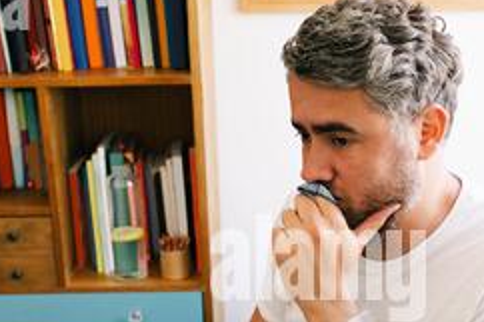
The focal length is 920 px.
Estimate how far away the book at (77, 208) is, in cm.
200.3
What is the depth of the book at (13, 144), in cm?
204.7
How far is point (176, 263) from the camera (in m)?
1.998
